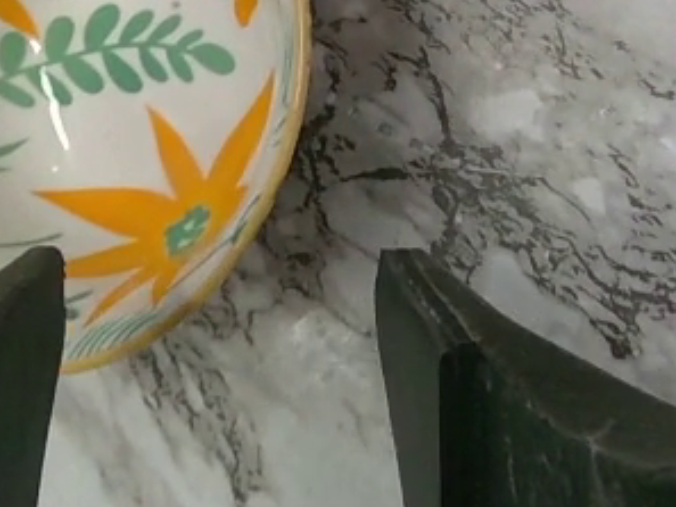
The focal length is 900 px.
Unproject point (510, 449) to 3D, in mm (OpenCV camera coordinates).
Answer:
(15, 16, 80)

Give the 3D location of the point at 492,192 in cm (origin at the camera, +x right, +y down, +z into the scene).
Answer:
(3.3, -1.3, 19.5)

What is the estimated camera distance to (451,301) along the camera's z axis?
0.118m

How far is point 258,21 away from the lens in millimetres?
197

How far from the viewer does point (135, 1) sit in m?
0.212

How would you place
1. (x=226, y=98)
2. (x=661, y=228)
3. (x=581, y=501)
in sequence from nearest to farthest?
(x=581, y=501)
(x=661, y=228)
(x=226, y=98)

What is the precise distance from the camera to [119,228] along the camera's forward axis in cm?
21.2

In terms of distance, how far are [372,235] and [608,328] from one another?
53 millimetres

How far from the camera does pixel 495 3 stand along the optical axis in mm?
192

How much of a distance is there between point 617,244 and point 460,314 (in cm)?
8.5

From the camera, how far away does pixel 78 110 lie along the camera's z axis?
22.0cm

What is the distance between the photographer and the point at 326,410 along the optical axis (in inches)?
8.30

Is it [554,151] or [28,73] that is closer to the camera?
[554,151]

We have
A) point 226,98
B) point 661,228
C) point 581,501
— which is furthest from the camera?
point 226,98

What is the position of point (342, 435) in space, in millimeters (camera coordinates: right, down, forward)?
(1, 41, 210)

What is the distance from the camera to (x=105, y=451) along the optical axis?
23.2 centimetres

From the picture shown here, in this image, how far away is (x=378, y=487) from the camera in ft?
0.680

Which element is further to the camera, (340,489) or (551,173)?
(340,489)

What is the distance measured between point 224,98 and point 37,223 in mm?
55

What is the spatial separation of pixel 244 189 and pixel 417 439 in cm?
8.5

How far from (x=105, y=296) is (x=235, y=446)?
53 mm

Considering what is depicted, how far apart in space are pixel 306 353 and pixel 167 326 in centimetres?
5.6

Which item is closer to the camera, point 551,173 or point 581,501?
point 581,501
